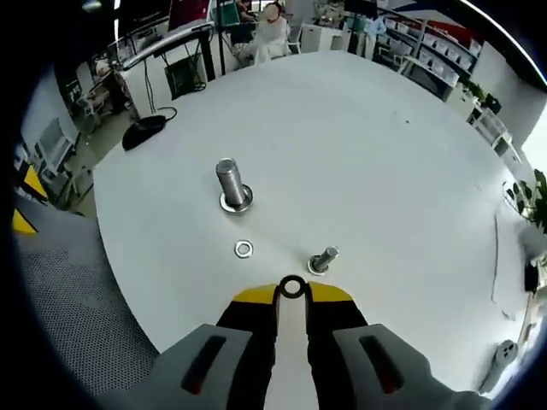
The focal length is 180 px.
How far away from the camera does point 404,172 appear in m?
0.238

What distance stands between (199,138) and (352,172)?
0.244 m

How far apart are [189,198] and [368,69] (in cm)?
78.4

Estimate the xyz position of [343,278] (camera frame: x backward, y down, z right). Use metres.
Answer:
(-0.163, 0.074, 0.059)

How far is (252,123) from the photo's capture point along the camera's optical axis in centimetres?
27.8

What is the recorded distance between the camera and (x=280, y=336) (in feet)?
0.443

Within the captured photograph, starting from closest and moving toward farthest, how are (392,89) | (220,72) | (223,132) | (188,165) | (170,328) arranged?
(170,328)
(188,165)
(223,132)
(392,89)
(220,72)

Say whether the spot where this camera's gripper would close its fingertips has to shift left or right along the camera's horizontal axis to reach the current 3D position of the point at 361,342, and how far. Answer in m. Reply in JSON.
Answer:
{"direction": "right", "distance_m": 0.017}

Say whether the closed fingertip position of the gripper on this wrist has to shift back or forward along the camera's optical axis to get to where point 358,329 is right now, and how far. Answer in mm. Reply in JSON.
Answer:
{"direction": "back", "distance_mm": 73}

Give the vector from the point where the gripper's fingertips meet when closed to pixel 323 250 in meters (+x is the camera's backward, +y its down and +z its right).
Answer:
(-0.050, -0.009, 0.029)

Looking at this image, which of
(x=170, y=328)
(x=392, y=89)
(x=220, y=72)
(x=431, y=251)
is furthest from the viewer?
(x=220, y=72)

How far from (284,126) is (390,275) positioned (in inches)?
10.24

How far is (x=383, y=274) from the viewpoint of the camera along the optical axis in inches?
6.45

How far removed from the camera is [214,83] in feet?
1.266

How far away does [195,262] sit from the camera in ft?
0.548

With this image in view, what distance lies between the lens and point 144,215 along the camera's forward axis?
0.191 metres

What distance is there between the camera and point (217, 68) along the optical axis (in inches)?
58.38

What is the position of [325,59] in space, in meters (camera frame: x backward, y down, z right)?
(-0.530, -0.581, 0.164)

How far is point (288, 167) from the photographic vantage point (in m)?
0.230

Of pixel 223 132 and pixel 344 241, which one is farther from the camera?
pixel 223 132

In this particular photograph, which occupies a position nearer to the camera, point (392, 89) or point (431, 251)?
point (431, 251)

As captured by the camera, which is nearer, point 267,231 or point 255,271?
point 255,271

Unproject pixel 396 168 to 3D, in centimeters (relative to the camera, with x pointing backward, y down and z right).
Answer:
(-24.0, -5.8, 17.6)

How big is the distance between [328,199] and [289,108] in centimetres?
20.6

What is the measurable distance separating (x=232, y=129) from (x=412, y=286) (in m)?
0.340

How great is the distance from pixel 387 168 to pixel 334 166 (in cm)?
8.9

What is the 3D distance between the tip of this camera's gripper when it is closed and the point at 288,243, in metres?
0.057
